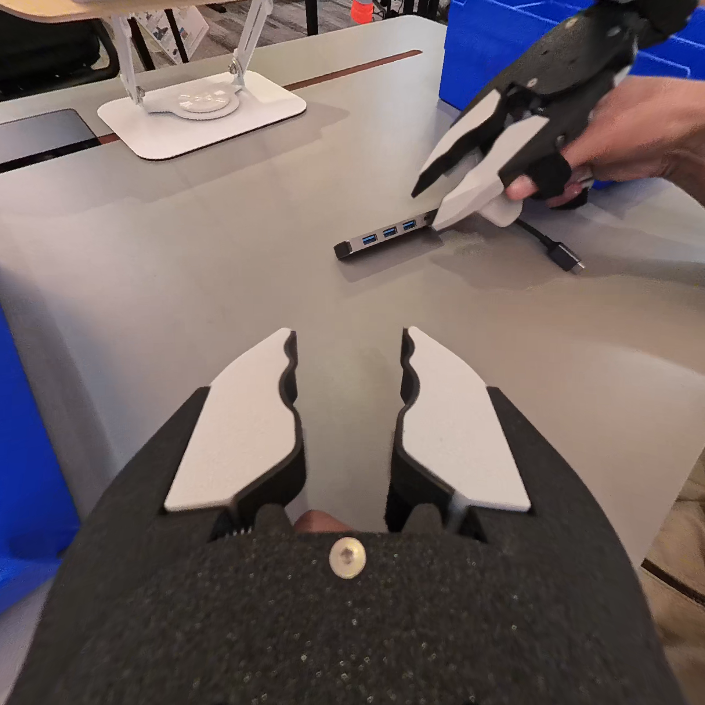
What's the distance from my viewpoint to pixel (353, 45) (cm)? Reply in plain English. Answer: I'd say 52.6 centimeters.
How far is pixel (219, 25) from me, looking through this camera (cm)? Reply in plain English. Answer: It's roughly 275.4 centimeters from the lens.
Which of pixel (175, 0) and pixel (78, 178) is the camera farther from? Reply in plain English. Answer: Pixel (78, 178) is further away.
how far away is pixel (353, 189) from the camera in this shot
Report lengths in cm. Reply in plain English. Answer: 31.0 centimeters from the camera.
Tell me the distance from the camera to pixel (497, 169). Report lengths in cm. Reply in plain English. Answer: 20.7 centimeters or so.
